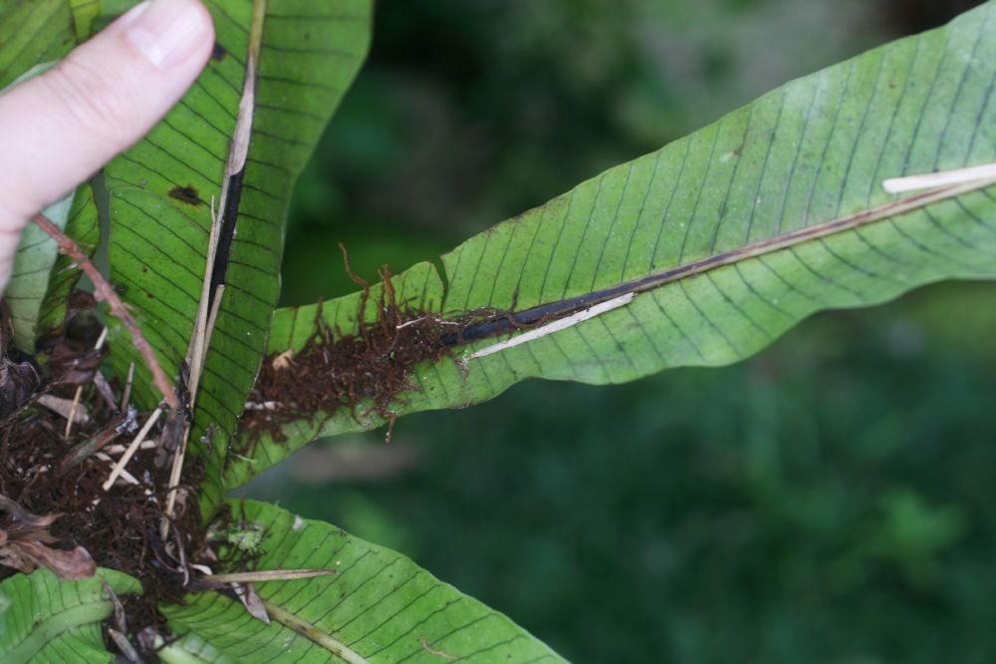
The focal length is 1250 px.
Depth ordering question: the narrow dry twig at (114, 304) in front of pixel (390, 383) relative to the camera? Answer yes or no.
yes

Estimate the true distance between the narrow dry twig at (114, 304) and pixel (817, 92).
6.2 in

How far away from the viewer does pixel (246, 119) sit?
10.9 in

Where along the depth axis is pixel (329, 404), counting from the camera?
11.8 in

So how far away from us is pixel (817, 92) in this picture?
10.8 in

